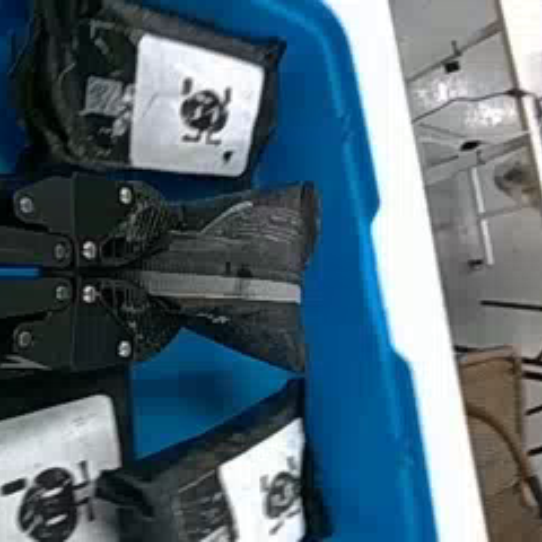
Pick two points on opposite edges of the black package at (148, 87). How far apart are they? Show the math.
Physical size ≈ 11.6 cm
Opposite edges: (14, 82), (275, 93)
Size in the image = √((275 − 14)² + (93 − 82)²) = 261 px
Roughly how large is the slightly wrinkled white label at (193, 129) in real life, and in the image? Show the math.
Physical size ≈ 5.5 cm
Opposite edges: (189, 173), (202, 51)
Size in the image = √((202 − 189)² + (173 − 51)²) = 123 px
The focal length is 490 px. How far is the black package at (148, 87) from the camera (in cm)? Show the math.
Depth = focal length × physical size / size in the image = 490 × 11.6 / 261 = 21.8 cm
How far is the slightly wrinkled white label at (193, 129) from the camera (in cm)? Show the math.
Depth = focal length × physical size / size in the image = 490 × 5.5 / 123 = 21.9 cm
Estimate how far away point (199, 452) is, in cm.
20.1
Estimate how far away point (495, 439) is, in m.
1.258
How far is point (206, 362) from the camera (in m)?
0.256
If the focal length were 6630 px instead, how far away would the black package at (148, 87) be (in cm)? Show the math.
Depth = focal length × physical size / size in the image = 6630 × 11.6 / 261 = 294.7 cm
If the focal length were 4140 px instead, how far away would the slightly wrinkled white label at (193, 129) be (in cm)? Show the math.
Depth = focal length × physical size / size in the image = 4140 × 5.5 / 123 = 185.1 cm
